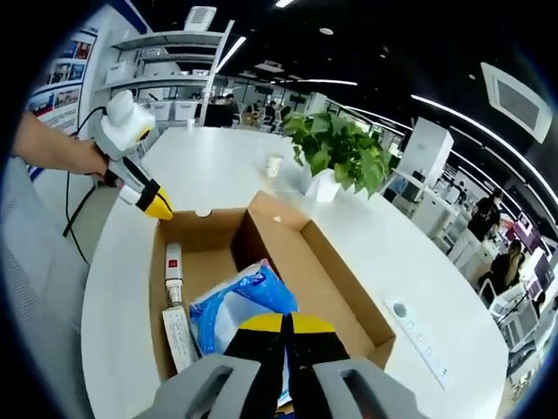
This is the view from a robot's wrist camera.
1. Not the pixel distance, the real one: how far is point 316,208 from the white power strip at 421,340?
Roughly 489 mm
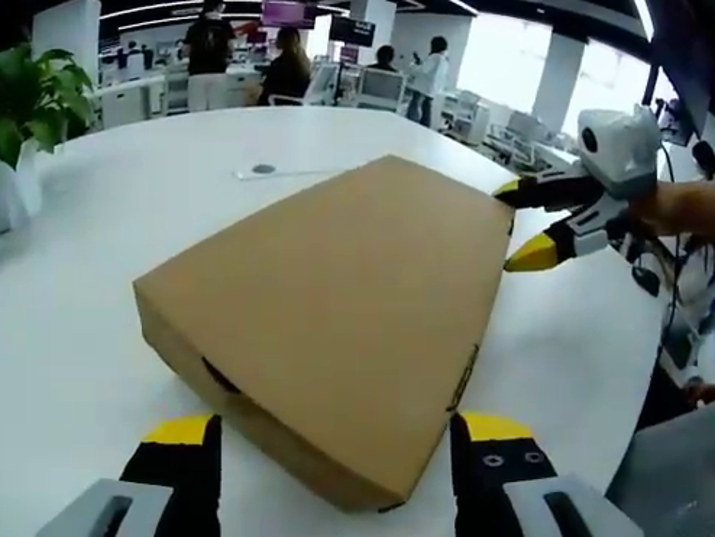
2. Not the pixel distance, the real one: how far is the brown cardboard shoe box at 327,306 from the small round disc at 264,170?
Roughly 396 mm
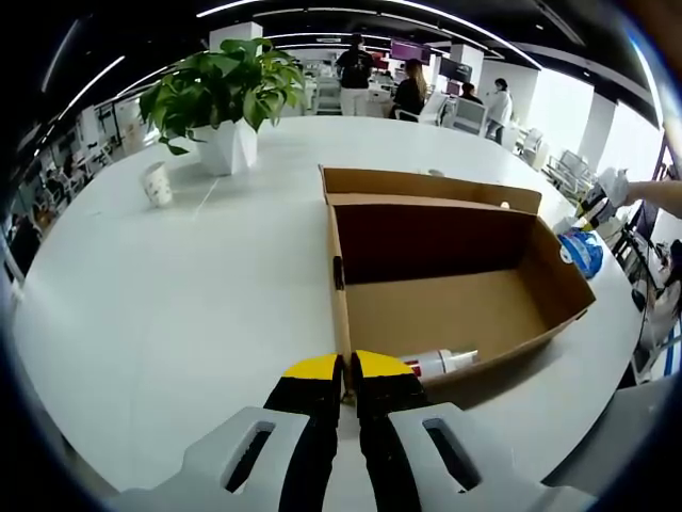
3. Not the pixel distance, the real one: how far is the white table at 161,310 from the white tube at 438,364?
Roughly 312 mm
